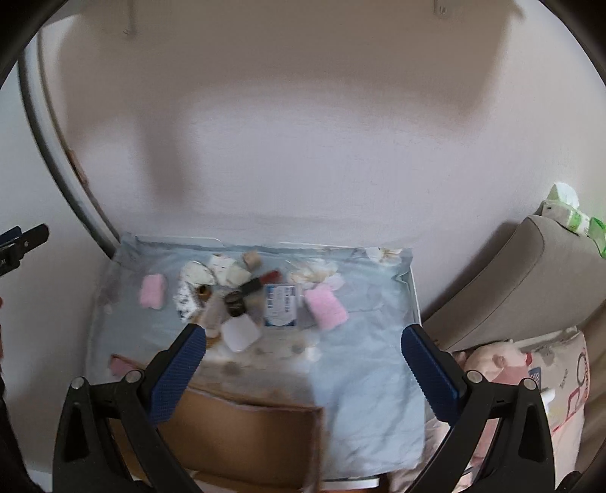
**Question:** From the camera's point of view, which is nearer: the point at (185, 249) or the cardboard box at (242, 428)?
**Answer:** The cardboard box at (242, 428).

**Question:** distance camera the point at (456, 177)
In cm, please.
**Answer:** 31.1 cm.

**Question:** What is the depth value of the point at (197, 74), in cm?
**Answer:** 20.5 cm.

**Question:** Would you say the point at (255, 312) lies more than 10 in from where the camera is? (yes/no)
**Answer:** Yes.

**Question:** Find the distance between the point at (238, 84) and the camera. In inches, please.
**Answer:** 9.0 in.

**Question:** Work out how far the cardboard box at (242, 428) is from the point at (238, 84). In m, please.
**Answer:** 0.490 m.

